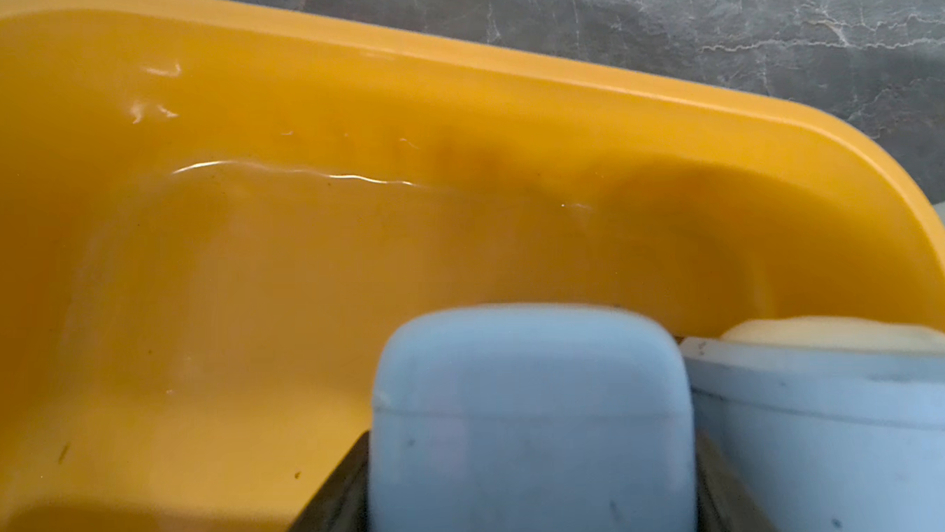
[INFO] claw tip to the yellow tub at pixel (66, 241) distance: 139 mm
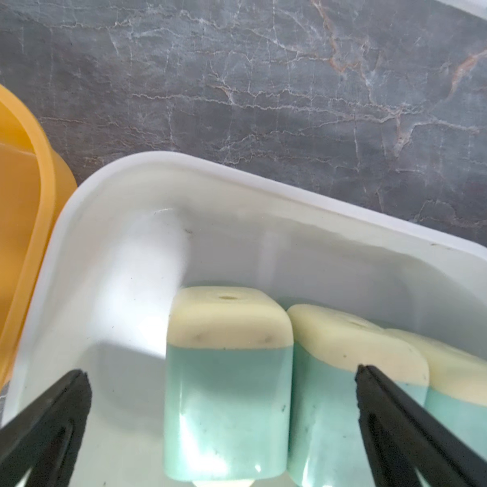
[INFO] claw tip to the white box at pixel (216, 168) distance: 87 mm
